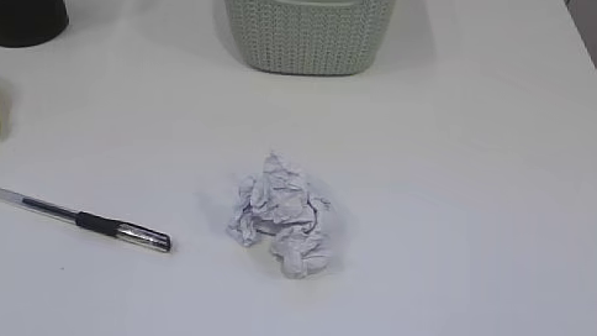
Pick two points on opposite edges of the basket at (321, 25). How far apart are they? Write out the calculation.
True size ≈ 13.1 cm
Opposite edges: (231, 25), (386, 25)
Apparent size = 386 − 231 = 155 px
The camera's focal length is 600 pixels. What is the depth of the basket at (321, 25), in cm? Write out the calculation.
Depth = focal length × true size ÷ apparent size = 600 × 13.1 ÷ 155 = 50.7 cm
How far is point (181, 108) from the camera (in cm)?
50.7
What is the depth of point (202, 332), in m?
0.38
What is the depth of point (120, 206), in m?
0.43
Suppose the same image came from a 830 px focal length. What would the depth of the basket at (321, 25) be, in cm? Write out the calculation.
Depth = focal length × true size ÷ apparent size = 830 × 13.1 ÷ 155 = 70.1 cm
